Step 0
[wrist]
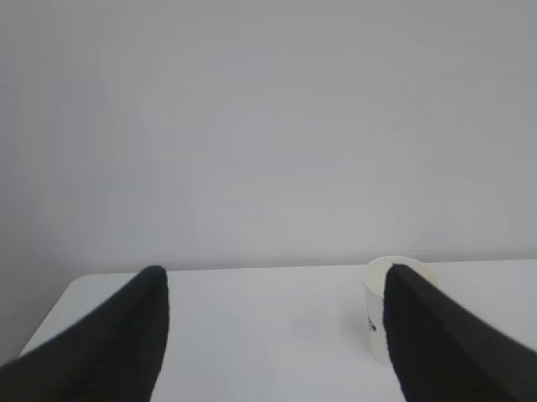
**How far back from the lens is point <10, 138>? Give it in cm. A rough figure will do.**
59cm

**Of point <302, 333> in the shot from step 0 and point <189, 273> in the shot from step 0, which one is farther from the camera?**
point <189, 273> in the shot from step 0

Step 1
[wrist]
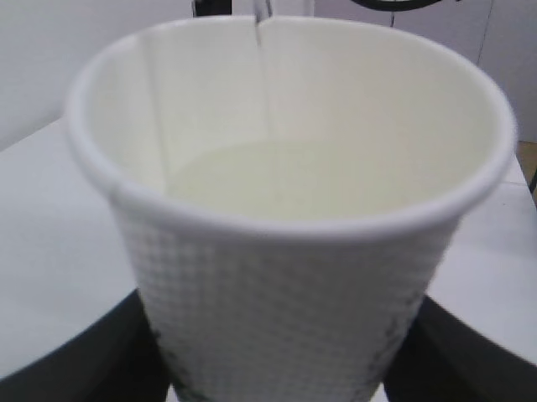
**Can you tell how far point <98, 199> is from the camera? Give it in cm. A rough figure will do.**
41cm

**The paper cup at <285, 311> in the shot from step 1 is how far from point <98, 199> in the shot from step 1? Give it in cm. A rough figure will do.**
38cm

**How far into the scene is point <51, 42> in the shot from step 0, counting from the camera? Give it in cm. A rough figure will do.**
53cm

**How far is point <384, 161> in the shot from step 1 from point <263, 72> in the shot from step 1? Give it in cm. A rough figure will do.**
4cm

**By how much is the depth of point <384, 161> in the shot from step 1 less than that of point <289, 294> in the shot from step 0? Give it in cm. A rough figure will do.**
50cm

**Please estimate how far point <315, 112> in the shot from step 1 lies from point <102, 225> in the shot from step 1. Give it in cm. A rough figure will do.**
30cm

